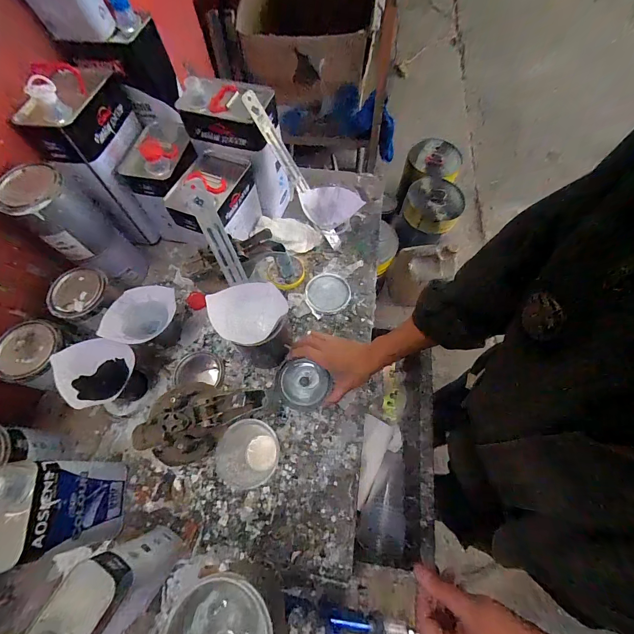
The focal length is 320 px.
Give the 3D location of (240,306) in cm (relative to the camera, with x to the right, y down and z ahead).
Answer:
(-13.2, -1.8, 54.3)

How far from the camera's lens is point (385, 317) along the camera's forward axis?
147.9 cm

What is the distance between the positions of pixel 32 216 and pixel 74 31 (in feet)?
1.10

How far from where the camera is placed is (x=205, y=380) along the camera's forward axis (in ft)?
1.98

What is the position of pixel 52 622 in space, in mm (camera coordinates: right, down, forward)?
(-283, 327, 338)

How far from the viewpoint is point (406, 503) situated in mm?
631

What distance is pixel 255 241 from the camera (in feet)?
1.79

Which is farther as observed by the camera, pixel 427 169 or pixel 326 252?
pixel 427 169

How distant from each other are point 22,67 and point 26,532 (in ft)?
2.25

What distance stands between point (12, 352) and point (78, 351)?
0.10 m

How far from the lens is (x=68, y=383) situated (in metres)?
0.51

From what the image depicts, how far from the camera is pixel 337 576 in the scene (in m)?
0.48

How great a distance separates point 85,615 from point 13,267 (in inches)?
21.01

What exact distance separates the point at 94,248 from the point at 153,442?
15.34 inches

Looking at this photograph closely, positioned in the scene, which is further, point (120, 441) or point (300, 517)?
point (120, 441)

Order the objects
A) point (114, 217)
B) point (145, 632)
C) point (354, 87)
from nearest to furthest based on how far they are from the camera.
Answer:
point (145, 632)
point (114, 217)
point (354, 87)

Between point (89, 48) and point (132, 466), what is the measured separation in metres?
0.74

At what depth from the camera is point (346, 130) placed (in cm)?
106.7

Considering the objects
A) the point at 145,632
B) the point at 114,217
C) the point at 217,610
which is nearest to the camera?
the point at 217,610

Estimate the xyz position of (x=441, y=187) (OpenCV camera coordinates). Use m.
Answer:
(0.554, -0.574, 1.398)

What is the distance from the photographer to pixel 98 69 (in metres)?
0.58

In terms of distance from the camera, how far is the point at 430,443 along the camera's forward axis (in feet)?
2.00

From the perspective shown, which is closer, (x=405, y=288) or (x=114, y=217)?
(x=114, y=217)
